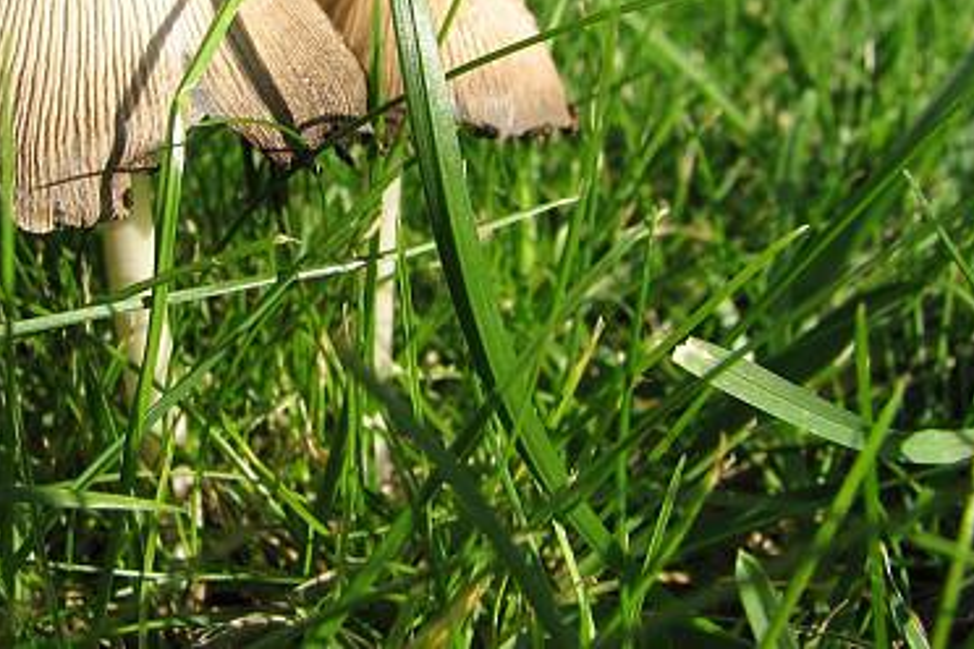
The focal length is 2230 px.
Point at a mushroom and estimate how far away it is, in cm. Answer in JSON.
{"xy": [87, 32], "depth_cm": 18.8}
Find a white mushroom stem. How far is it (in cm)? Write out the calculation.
Pixel: (386, 317)
Edges: (380, 488), (399, 174)
Size in the image = sqrt((399 - 380)^2 + (488 - 174)^2) = 315 px
Real size: about 3.2 cm
Distance = focal length * real size / size in the image = 2230 * 3.2 / 315 = 22.7 cm
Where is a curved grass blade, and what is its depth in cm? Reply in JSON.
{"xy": [459, 208], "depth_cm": 18.5}
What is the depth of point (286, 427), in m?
0.222
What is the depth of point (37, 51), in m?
0.188
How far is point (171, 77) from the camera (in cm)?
18.9
